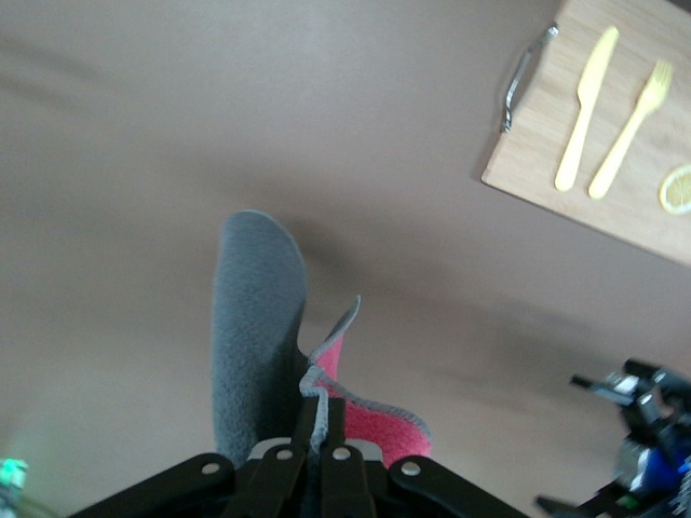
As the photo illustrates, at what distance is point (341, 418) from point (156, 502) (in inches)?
2.60

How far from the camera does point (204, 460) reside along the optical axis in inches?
4.38

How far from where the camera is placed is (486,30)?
452mm

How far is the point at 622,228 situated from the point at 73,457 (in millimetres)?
835

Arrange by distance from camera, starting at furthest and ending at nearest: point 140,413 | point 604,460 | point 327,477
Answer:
point 604,460
point 140,413
point 327,477

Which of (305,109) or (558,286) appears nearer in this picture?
(305,109)

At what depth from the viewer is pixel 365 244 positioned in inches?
20.74

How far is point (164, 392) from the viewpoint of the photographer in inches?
22.54

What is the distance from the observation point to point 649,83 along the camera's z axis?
0.49m

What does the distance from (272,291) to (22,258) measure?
43.8 centimetres

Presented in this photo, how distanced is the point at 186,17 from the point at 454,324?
48.6 centimetres

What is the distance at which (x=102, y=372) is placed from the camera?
1.803 feet

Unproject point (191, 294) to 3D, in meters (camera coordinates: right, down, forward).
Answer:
(-0.197, 0.038, 0.523)

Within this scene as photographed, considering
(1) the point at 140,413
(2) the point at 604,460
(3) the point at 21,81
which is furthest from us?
(2) the point at 604,460

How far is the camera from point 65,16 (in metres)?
0.40

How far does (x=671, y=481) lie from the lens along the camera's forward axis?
365mm

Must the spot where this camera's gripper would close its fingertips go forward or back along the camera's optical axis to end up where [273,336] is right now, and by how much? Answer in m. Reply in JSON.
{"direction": "forward", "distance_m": 0.030}

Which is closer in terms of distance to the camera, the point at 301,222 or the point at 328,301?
the point at 301,222

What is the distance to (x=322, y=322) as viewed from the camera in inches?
22.05

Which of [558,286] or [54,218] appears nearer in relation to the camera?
[54,218]

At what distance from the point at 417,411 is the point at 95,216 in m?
0.51

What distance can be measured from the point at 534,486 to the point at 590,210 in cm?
50.6

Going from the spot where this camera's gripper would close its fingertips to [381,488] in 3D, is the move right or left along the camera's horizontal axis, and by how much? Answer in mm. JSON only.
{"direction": "right", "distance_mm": 19}

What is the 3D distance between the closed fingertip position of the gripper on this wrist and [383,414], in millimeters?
24

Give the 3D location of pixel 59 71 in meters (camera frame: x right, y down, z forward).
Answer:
(-0.290, -0.193, 0.417)

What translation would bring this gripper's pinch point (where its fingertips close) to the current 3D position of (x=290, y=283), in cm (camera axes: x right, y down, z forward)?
(-1.9, -5.2, 5.1)

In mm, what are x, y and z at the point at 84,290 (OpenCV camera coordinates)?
(-321, 33, 504)
